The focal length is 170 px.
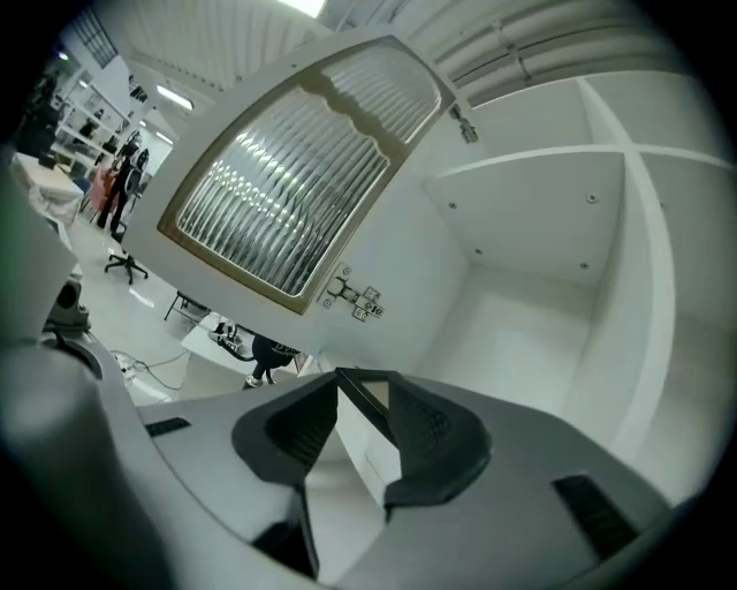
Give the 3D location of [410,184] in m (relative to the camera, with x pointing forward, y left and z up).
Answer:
(0.246, -0.069, 0.168)

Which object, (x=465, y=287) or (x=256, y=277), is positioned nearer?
(x=256, y=277)

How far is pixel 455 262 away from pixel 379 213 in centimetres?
21.0

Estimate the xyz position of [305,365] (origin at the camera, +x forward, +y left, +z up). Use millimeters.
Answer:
(242, 92, -112)

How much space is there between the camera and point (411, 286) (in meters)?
0.294

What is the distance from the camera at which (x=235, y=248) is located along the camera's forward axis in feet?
0.551

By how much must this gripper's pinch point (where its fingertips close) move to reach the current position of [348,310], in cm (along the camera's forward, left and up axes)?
(13.5, 1.9, 2.6)

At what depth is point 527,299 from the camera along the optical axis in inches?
9.99

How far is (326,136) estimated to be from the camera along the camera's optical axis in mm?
180

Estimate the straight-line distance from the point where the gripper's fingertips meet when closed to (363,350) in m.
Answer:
0.172

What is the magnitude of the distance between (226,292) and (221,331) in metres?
0.947

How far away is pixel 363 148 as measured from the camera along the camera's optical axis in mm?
204

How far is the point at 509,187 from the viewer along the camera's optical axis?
0.163m

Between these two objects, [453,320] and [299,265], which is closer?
[299,265]

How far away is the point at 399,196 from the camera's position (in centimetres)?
24.1

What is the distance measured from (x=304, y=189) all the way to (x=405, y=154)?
0.558 feet

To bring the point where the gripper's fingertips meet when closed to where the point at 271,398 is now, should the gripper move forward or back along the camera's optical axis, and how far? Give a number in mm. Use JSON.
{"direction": "back", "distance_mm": 47}

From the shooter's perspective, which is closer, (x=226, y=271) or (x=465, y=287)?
(x=226, y=271)

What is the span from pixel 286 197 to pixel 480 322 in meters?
0.390

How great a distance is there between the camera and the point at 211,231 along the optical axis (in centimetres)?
15.1

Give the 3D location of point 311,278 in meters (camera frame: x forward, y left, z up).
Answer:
(0.210, 0.069, 0.016)

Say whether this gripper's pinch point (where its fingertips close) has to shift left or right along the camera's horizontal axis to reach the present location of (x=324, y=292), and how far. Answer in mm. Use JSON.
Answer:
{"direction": "left", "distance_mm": 47}

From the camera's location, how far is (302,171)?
0.594 ft

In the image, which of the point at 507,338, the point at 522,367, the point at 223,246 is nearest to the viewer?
the point at 223,246

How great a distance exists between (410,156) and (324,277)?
0.766 feet

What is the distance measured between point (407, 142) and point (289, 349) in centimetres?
50.8

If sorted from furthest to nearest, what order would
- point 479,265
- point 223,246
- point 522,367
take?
point 479,265 > point 522,367 > point 223,246
